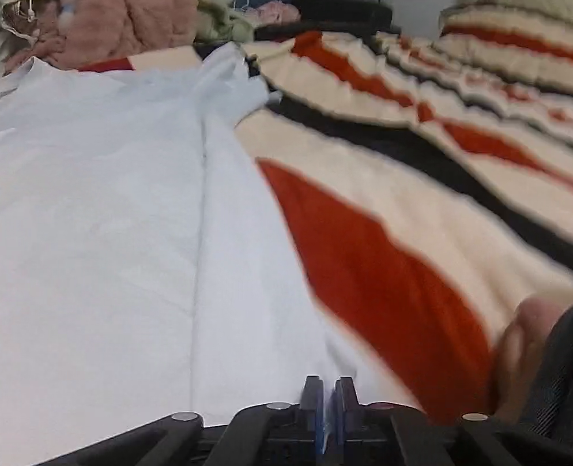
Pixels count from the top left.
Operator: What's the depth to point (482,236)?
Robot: ~293mm
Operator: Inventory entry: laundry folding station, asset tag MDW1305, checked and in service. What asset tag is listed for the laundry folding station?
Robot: MDW1305
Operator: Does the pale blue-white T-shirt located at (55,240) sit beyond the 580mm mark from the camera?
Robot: no
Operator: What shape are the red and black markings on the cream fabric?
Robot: Long stripes
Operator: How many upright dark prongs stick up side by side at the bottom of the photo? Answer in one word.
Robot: Two
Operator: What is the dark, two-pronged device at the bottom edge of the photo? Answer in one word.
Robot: Gripper
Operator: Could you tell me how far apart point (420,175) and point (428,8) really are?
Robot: ~1523mm
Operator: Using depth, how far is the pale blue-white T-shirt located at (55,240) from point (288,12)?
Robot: ~1720mm
